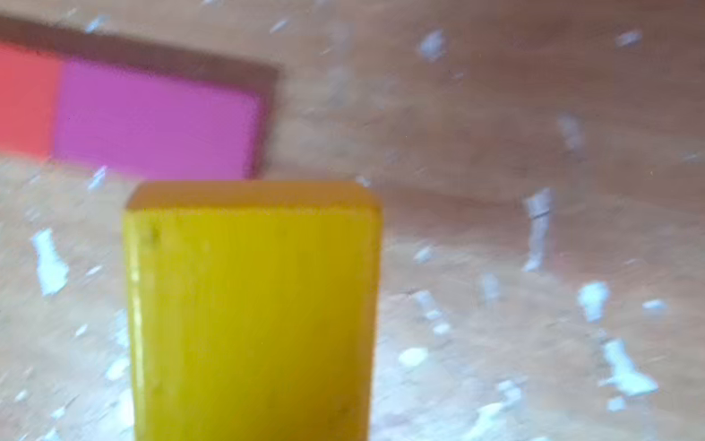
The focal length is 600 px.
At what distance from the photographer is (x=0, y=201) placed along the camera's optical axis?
190 millimetres

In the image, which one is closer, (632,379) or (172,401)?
(172,401)

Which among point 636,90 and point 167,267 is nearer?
point 167,267

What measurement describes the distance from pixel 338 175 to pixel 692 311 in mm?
104

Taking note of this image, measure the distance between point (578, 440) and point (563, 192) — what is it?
0.07 meters

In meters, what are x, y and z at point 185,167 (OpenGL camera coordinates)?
(-0.049, 0.014, -0.170)

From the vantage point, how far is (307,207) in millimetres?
70

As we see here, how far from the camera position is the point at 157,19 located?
183mm

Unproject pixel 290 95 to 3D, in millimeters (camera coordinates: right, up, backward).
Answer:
(-20, 35, -184)

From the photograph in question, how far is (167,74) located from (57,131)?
0.04 meters

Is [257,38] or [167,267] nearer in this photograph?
[167,267]

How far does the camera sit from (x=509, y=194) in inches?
7.25

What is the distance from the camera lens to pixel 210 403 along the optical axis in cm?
7.1

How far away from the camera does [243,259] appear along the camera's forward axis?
0.226 feet

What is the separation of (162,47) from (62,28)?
35mm

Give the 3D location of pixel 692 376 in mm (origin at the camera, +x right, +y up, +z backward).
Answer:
(92, -41, -187)

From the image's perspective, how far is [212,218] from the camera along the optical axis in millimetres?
67

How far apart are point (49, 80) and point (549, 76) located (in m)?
0.14

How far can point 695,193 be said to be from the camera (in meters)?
0.18

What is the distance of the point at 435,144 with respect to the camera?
18.4cm

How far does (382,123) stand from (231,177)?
0.05m
